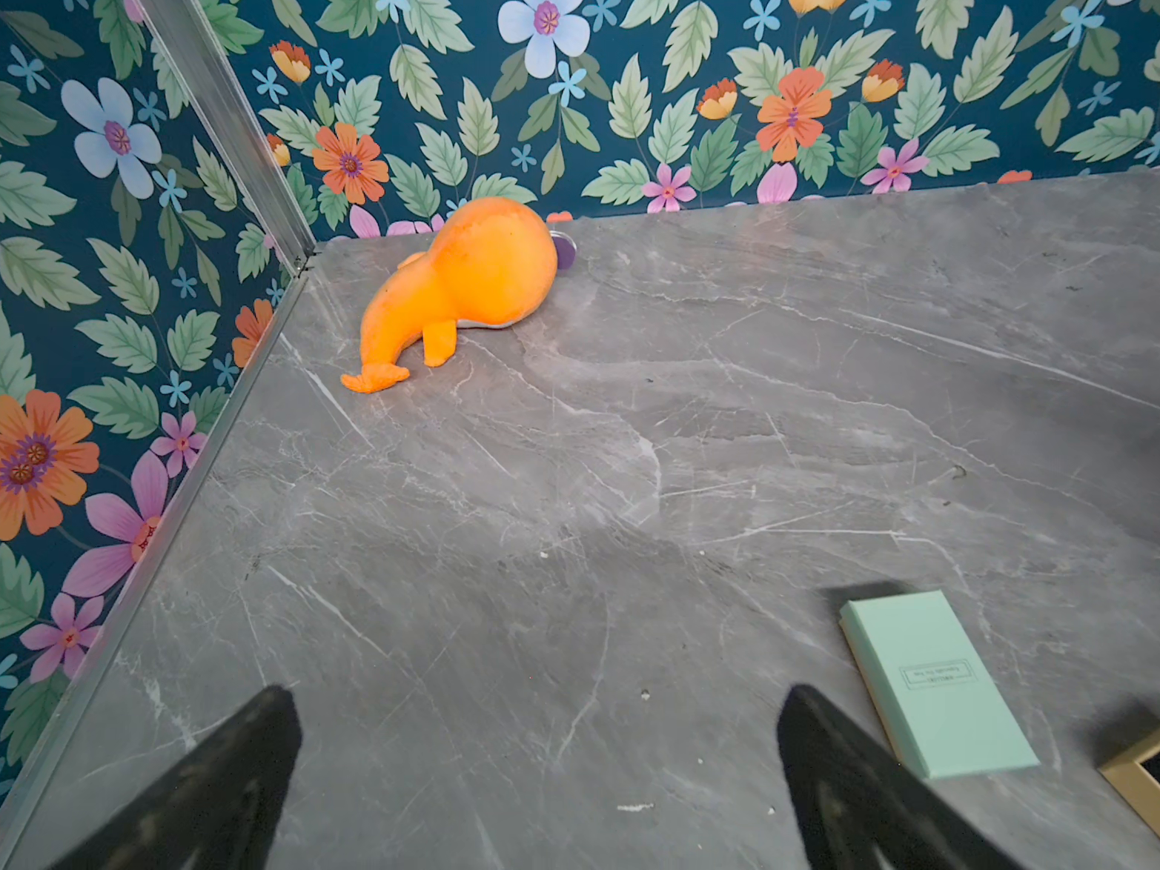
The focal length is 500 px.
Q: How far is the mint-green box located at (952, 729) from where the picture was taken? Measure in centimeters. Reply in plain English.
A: The camera sees the mint-green box located at (952, 729) at a depth of 24.2 cm.
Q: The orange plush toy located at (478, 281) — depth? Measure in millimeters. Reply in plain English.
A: In this image, the depth of the orange plush toy located at (478, 281) is roughly 434 mm.
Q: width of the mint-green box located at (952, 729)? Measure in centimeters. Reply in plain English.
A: The width of the mint-green box located at (952, 729) is 5.7 cm.
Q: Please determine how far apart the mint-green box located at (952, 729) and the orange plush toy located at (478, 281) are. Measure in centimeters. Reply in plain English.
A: The mint-green box located at (952, 729) and the orange plush toy located at (478, 281) are 40.9 cm apart.
